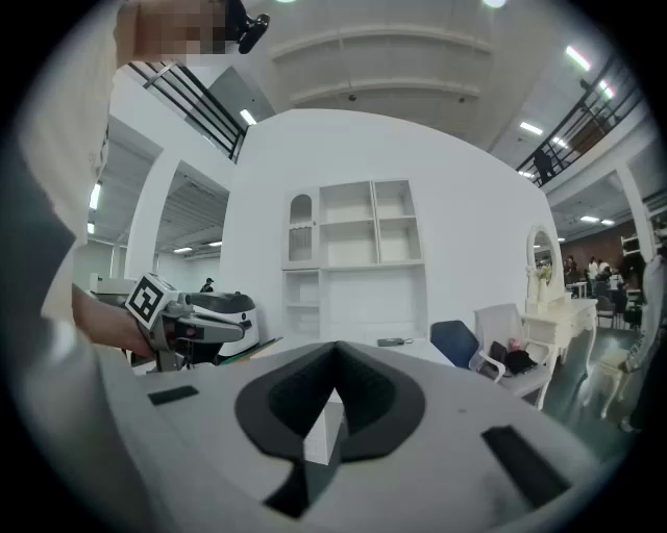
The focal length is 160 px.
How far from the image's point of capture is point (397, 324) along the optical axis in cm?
114.9

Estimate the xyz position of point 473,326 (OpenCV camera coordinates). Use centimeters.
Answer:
(119.2, 56.6, 101.3)

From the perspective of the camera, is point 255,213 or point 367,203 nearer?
point 367,203

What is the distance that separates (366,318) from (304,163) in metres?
1.714

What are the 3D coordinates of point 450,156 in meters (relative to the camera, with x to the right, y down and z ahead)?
(1.255, -1.121, 1.264)

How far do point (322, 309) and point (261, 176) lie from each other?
5.719ft

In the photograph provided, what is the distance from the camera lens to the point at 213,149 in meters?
1.452

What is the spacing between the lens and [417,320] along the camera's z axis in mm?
1112

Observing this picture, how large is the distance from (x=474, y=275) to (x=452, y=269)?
227mm

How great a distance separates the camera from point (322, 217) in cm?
122.4

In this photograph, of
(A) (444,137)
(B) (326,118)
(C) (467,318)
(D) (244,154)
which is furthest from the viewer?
(D) (244,154)

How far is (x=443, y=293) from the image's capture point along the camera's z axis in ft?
3.671

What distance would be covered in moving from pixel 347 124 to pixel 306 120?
64.3 centimetres

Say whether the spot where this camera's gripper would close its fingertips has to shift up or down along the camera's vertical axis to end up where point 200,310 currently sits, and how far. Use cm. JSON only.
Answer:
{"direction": "down", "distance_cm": 28.7}

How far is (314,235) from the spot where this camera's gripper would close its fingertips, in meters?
1.061

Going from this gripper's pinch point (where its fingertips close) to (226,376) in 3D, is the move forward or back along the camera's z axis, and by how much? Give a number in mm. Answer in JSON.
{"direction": "back", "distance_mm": 58}

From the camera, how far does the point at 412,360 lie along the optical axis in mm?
67

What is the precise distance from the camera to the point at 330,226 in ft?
3.890

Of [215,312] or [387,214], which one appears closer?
[215,312]

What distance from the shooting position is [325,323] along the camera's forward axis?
1.137m

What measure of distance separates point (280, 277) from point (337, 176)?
114.5 centimetres

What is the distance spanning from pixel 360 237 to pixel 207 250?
4.581 m

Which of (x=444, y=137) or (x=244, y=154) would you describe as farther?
(x=244, y=154)

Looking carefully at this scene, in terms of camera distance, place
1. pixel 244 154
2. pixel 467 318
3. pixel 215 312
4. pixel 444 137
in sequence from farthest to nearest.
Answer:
pixel 244 154, pixel 444 137, pixel 467 318, pixel 215 312

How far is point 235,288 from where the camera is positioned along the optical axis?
5.015 feet

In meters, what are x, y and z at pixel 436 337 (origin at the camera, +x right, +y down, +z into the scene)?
(0.791, 0.604, 1.015)

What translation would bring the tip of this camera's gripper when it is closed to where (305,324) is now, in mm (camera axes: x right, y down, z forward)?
(-243, 510, 1196)
